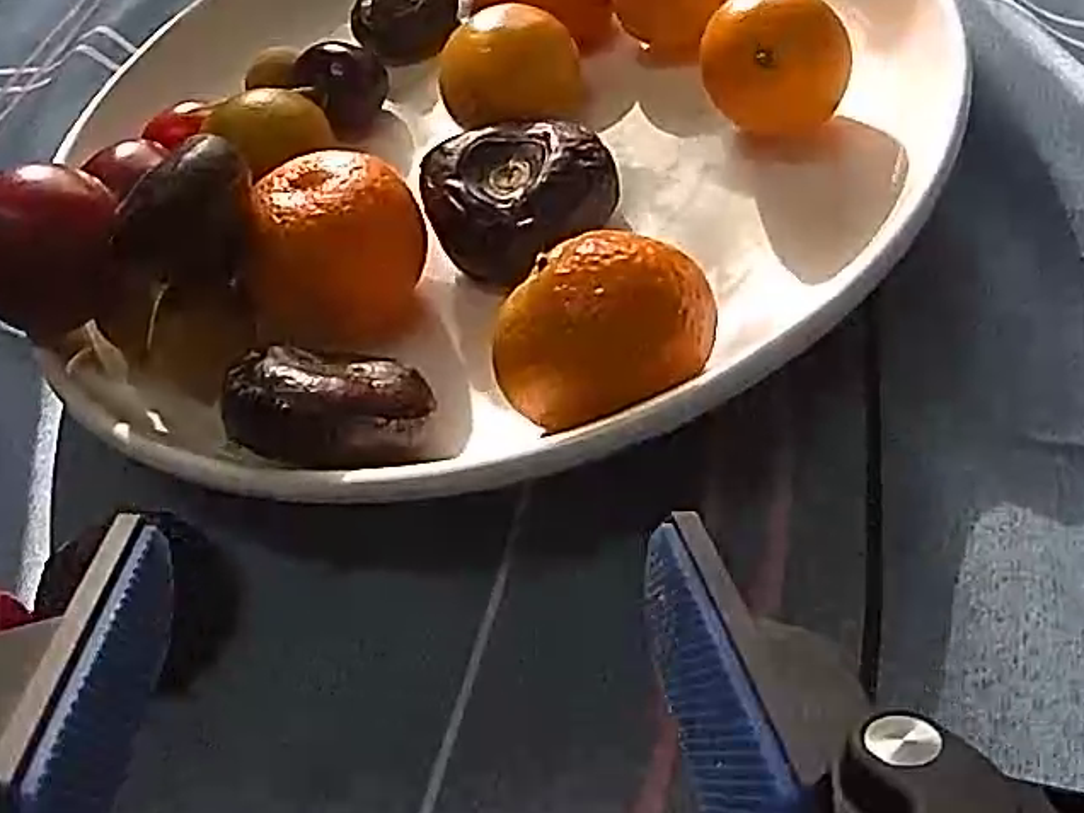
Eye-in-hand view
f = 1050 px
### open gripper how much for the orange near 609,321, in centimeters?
4.2cm

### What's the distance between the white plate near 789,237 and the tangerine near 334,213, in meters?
0.102m

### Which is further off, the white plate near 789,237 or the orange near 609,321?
the white plate

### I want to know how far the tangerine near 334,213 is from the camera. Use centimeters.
23.2cm

